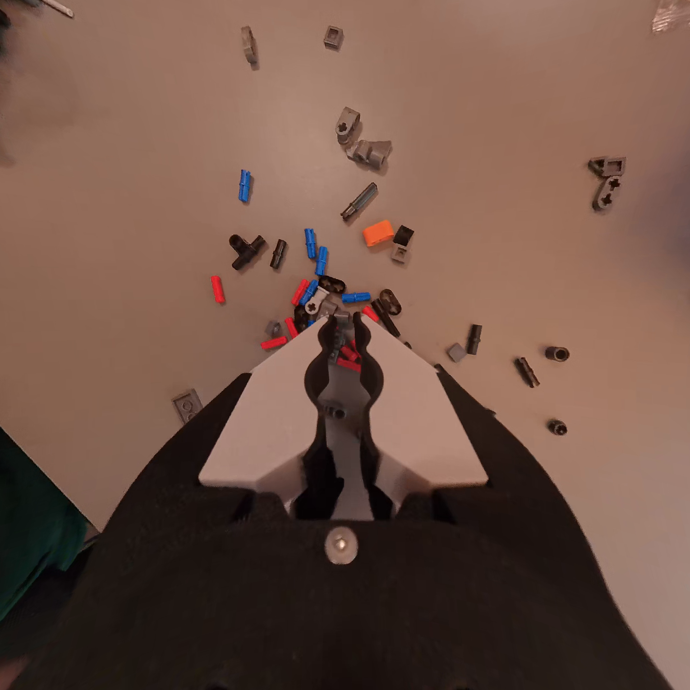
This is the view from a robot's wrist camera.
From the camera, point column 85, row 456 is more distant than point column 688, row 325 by 5.3 centimetres.
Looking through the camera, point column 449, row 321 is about 15.8 centimetres away.
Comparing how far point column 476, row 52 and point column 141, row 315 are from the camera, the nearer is point column 476, row 52.
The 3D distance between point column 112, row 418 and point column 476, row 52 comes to 29.7 centimetres.
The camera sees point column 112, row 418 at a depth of 19.0 centimetres.
